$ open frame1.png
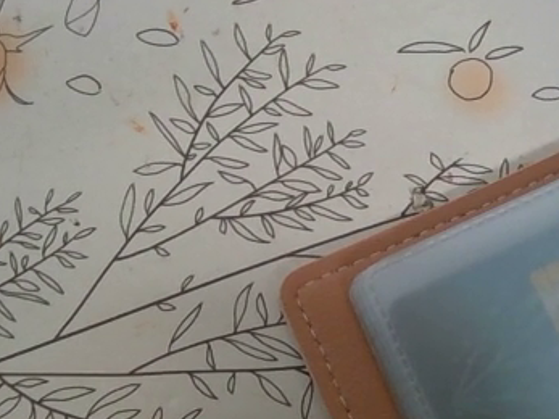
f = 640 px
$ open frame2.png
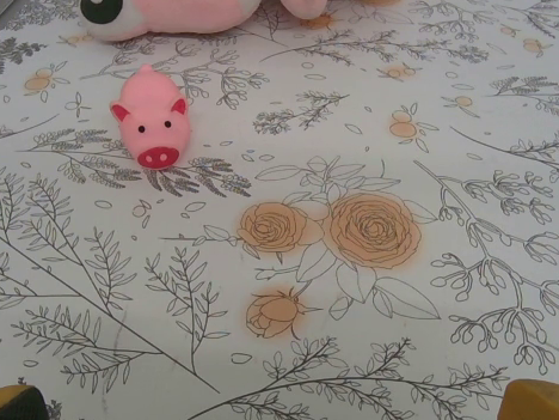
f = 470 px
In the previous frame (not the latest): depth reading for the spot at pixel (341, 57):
116 millimeters.
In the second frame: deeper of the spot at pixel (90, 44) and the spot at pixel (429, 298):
The spot at pixel (90, 44).
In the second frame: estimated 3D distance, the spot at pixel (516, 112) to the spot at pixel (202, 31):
176 millimeters.
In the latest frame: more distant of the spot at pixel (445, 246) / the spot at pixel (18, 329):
The spot at pixel (445, 246).
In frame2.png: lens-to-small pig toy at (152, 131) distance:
201 millimeters.
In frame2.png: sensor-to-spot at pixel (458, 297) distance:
177 millimeters.
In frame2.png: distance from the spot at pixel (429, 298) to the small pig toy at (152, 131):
131 millimeters.
